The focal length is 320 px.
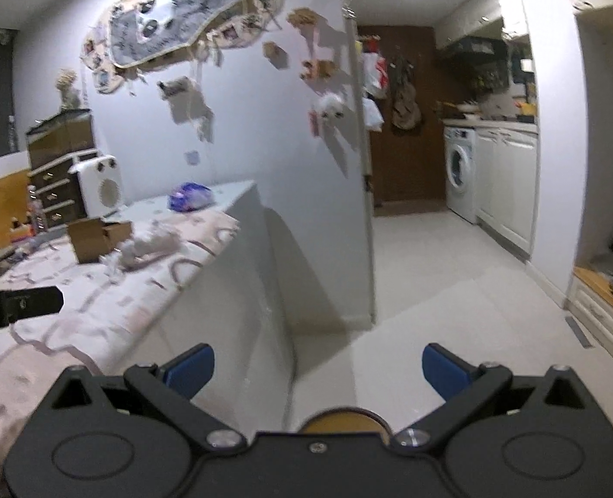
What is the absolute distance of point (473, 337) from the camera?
1.269m

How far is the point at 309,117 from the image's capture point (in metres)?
1.143

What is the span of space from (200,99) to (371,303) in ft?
3.768

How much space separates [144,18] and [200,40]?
31.8 cm

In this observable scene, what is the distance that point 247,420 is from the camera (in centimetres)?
68.9

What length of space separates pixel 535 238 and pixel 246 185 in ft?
5.372

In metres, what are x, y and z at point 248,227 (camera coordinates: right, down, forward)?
(-0.171, -0.065, 0.944)

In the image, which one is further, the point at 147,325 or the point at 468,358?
the point at 468,358

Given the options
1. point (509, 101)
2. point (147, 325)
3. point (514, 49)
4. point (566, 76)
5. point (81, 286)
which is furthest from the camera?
point (509, 101)

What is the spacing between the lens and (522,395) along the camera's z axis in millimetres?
70

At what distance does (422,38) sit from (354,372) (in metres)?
3.215

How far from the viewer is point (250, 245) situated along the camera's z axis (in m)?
0.930

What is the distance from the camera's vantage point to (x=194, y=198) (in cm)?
83.7

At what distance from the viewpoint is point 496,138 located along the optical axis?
74.28 inches

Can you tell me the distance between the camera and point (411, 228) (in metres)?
2.665

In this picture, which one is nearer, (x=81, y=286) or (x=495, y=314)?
(x=81, y=286)

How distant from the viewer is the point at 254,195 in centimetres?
109.6

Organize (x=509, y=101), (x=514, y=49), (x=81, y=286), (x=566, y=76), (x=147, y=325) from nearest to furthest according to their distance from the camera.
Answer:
(x=147, y=325), (x=81, y=286), (x=566, y=76), (x=514, y=49), (x=509, y=101)

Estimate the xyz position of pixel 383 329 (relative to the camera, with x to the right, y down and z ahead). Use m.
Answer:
(0.358, 0.374, 1.443)

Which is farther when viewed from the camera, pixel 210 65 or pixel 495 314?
pixel 495 314

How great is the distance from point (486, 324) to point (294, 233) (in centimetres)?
99.6

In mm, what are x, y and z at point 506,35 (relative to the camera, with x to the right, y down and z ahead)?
(1225, -1377, 1401)

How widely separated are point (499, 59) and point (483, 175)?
1208 mm
